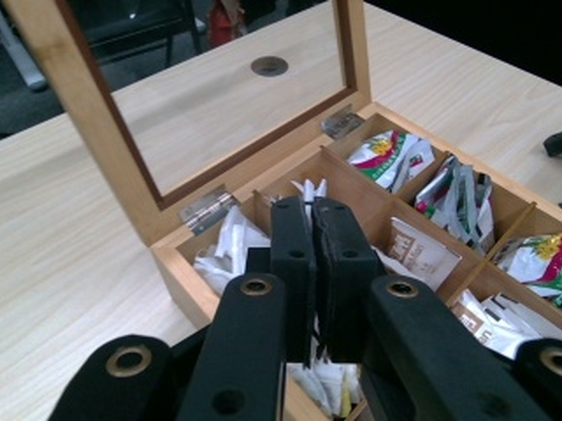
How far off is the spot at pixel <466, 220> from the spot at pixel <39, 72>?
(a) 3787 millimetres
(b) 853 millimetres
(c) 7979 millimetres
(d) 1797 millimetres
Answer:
d
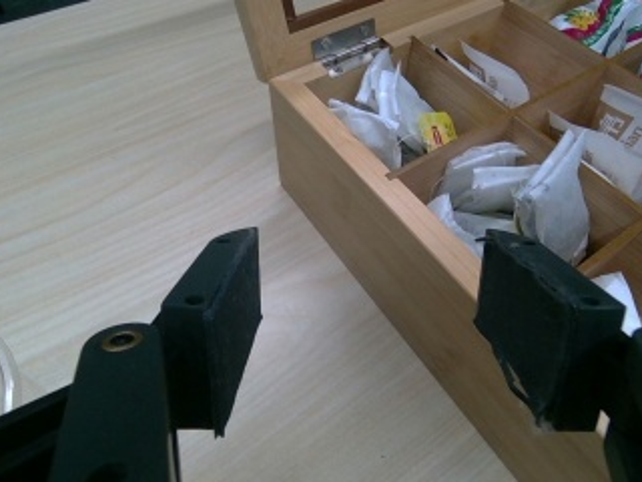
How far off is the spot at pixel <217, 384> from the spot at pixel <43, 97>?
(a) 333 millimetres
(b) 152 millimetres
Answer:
a
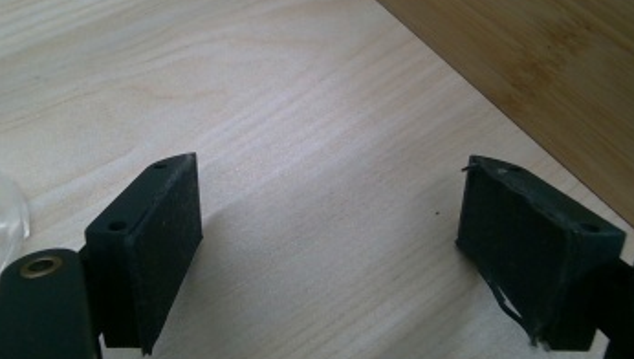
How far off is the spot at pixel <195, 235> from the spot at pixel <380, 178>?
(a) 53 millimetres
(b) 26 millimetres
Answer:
a
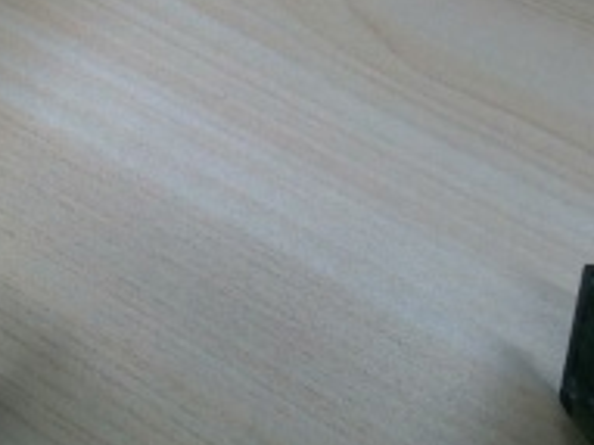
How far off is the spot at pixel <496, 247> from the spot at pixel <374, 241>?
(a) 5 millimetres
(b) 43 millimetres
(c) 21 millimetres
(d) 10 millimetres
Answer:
c
